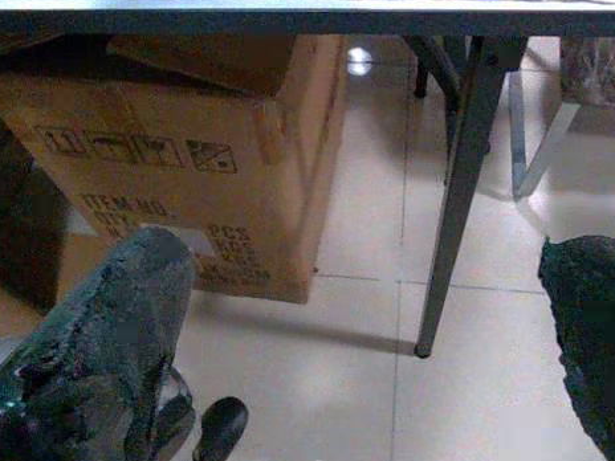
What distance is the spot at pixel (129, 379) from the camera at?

Around 3.0 in.

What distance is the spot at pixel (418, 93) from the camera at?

Around 41.8 in.

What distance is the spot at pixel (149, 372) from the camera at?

Around 3.3 in.

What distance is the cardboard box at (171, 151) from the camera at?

Around 23.7 in.

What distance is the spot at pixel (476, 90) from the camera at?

Around 13.7 in.

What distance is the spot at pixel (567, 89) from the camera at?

Around 28.1 in.

